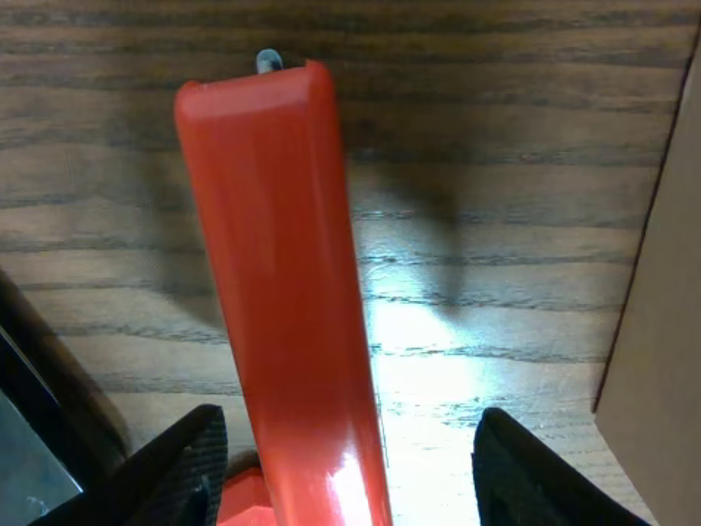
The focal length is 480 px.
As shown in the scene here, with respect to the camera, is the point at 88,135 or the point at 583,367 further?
the point at 583,367

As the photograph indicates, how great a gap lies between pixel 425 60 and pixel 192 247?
0.06 meters

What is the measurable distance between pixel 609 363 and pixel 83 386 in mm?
131

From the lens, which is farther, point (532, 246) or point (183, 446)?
point (532, 246)

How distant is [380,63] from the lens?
8.7 cm

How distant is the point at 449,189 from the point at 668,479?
0.07 m

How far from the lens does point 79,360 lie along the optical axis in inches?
4.49

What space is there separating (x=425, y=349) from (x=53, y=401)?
0.09 metres

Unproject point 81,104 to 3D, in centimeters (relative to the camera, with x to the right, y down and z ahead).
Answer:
(-5.2, -3.0, 9.0)

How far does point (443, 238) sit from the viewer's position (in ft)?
0.33

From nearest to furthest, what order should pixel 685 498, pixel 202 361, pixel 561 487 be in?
pixel 561 487, pixel 685 498, pixel 202 361

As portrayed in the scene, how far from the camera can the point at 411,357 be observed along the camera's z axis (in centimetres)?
11.4

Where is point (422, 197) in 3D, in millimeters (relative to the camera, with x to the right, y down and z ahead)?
(15, -13, 98)

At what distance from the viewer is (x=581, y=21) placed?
0.09 meters

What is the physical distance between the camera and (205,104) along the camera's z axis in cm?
6.3

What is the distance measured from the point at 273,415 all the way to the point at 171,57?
6.6 centimetres

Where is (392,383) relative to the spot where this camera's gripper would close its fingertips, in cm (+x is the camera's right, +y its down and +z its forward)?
(1.2, -0.4, 2.3)

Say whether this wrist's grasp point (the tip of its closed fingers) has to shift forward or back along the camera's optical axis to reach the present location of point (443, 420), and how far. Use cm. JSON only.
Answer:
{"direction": "forward", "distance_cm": 2.8}

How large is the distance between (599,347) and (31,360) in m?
0.14

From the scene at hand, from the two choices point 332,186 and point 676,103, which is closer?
point 332,186

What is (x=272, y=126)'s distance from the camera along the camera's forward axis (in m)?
0.06

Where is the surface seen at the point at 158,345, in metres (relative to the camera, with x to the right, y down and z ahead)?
(-0.046, 0.020, 0.113)

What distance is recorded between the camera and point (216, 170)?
0.07m

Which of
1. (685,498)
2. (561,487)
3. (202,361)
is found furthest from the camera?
(202,361)

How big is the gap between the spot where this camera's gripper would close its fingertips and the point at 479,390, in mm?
41

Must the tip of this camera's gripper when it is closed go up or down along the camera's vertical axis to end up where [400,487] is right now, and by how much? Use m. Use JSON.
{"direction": "down", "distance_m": 0.029}

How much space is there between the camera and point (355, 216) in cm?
9.9
